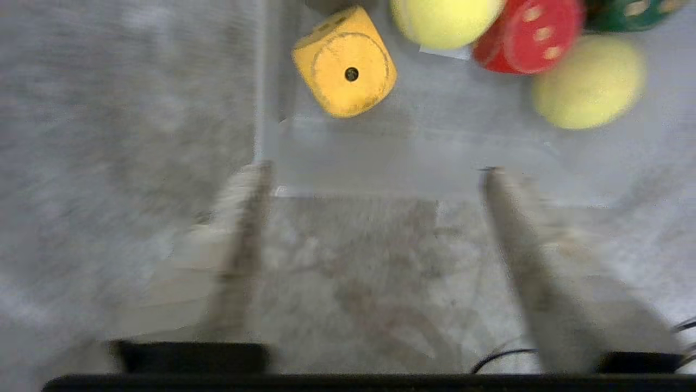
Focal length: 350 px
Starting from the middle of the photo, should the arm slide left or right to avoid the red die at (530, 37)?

Left.

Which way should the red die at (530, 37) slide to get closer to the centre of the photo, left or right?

Left.

